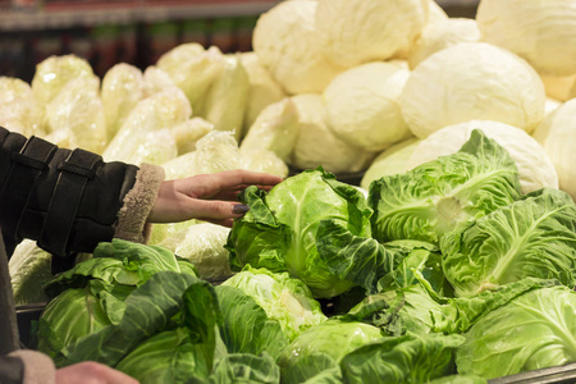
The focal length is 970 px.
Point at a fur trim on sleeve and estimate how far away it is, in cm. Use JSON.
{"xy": [140, 205], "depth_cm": 123.2}
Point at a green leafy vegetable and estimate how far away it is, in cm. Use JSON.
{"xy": [444, 192], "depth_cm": 124.6}
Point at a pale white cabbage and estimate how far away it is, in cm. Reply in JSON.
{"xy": [501, 135], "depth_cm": 139.9}
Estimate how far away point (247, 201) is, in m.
1.220
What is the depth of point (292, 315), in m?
1.120
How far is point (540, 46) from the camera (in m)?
1.592
